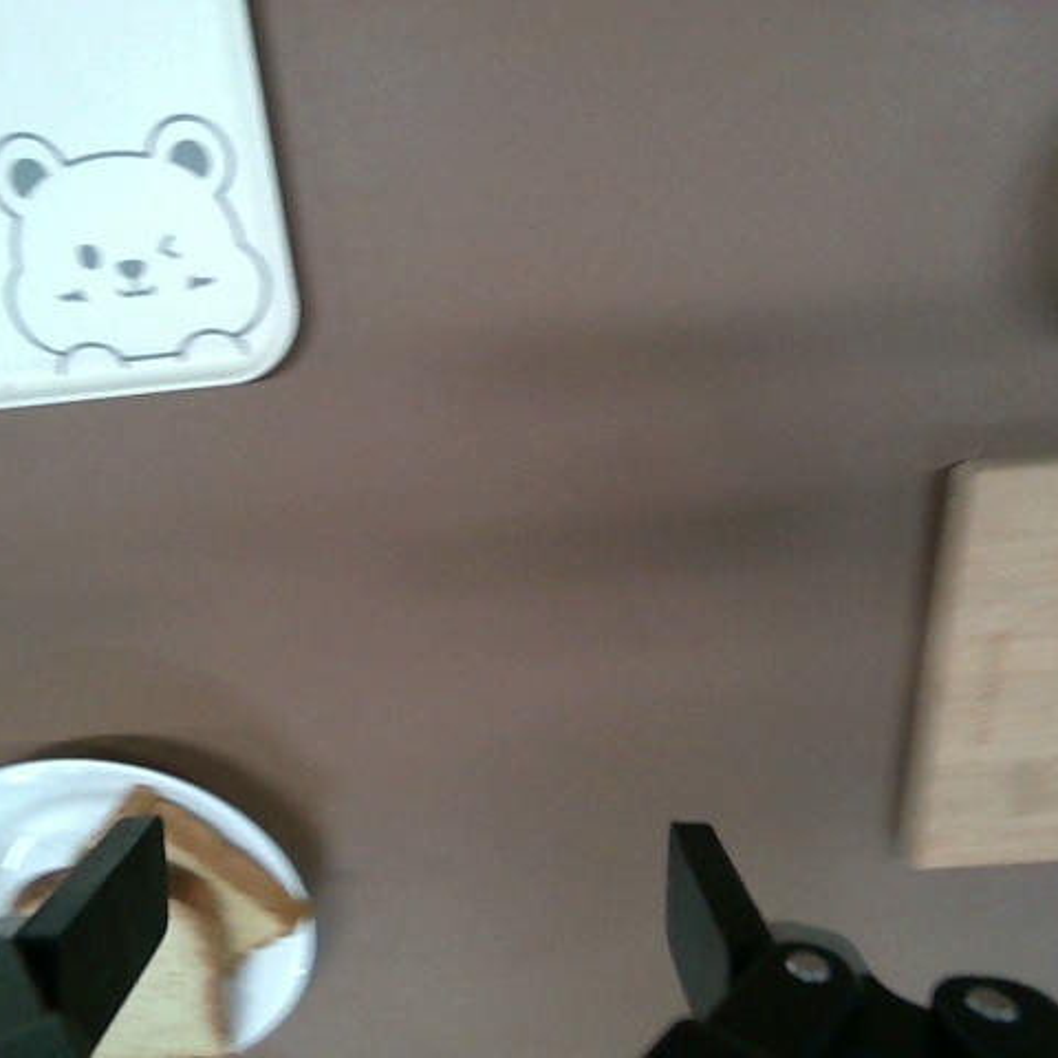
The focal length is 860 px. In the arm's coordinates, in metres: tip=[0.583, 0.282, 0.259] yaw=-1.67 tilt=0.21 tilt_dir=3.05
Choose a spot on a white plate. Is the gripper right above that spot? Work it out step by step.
White plate: pixel (18, 821)
Going straight down, the gripper lands at: (452, 482)
Offset right in the picture ≈ -0.241 m
Offset up in the picture ≈ -0.186 m
Picture right, in the arm's axes = (cos(yaw), sin(yaw)) = (cos(-1.67), sin(-1.67)) = (-0.099, -0.995)
Picture up, in the arm's axes = (-sin(yaw), cos(yaw)) = (0.995, -0.099)
Move = offset right · picture right + offset up · picture up = -0.241 · (-0.099, -0.995) + (-0.186) · (0.995, -0.099) = (-0.161, 0.258) m
New position = tip + move = (0.583, 0.282) + (-0.161, 0.258) = (0.422, 0.540) m
Distance to move = √((-0.161)² + 0.258²) = 0.304 m
Lined up (within 0.02 m)? 0.304 ≥ 0.02, so no
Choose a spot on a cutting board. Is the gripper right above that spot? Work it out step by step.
Cutting board: pixel (1045, 739)
Going straight down, the gripper lands at: (452, 482)
Offset right in the picture ≈ 0.316 m
Offset up in the picture ≈ -0.144 m
Picture right, in the arm's axes = (cos(yaw), sin(yaw)) = (cos(-1.67), sin(-1.67)) = (-0.099, -0.995)
Picture up, in the arm's axes = (-sin(yaw), cos(yaw)) = (0.995, -0.099)
Move = offset right · picture right + offset up · picture up = 0.316 · (-0.099, -0.995) + (-0.144) · (0.995, -0.099) = (-0.175, -0.300) m
New position = tip + move = (0.583, 0.282) + (-0.175, -0.300) = (0.408, -0.018) m
Distance to move = √((-0.175)² + (-0.300)²) = 0.347 m
Lined up (within 0.02 m)? 0.347 ≥ 0.02, so no
